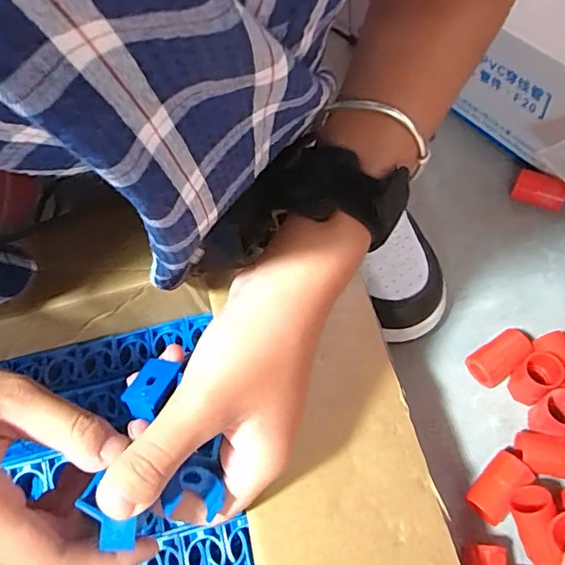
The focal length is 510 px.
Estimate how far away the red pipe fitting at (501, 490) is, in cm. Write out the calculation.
Endpoints: (521, 459), (478, 514)
Physical span: about 4.2 cm
Apparent span = sqrt((521 - 478)^2 + (514 - 459)^2) = 70 px
Distance from the camera = focal length * physical span / apparent span = 510 * 4.2 / 70 = 30.6 cm
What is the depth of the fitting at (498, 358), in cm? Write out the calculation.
Endpoints: (473, 378), (529, 336)
Physical span: about 4.7 cm
Apparent span = sqrt((529 - 473)^2 + (378 - 336)^2) = 70 px
Distance from the camera = focal length * physical span / apparent span = 510 * 4.7 / 70 = 34.2 cm
